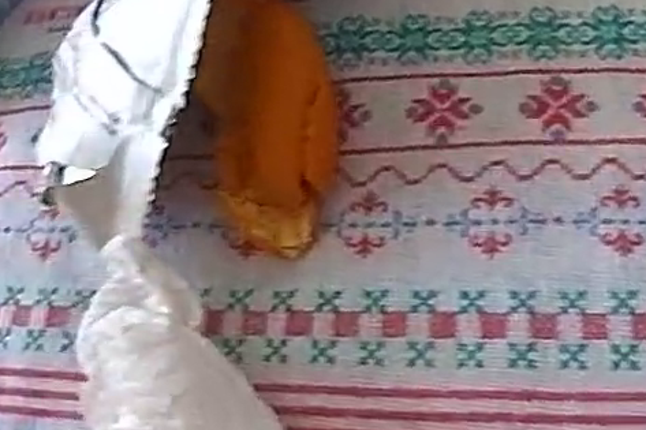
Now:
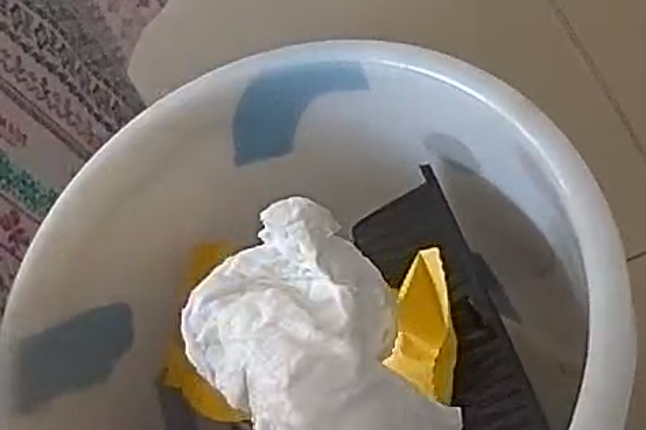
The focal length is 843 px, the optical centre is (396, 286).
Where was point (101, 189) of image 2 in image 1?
out of view
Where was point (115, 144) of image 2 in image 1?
out of view
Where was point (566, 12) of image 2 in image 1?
out of view
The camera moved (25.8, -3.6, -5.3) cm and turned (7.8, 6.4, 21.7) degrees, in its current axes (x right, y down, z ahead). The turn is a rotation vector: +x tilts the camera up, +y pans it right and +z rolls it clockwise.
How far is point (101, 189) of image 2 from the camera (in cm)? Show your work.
In image 1: out of view, so can't triangulate
Estimated depth ≈ 26.1 cm
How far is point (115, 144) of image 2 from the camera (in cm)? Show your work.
In image 1: out of view, so can't triangulate
Estimated depth ≈ 26.2 cm
